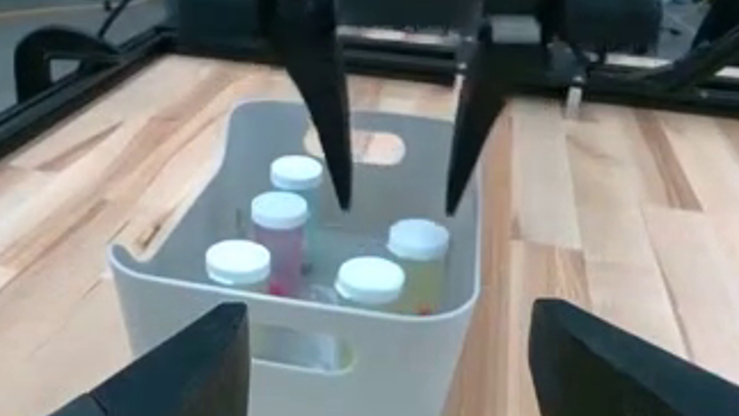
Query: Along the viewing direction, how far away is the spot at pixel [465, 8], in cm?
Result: 24.6
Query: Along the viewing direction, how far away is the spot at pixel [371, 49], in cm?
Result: 81.5
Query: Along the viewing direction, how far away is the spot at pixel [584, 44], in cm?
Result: 29.1
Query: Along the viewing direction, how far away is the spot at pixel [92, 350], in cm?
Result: 35.3
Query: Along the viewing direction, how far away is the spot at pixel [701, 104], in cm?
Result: 73.8
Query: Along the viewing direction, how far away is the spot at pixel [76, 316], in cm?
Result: 37.5
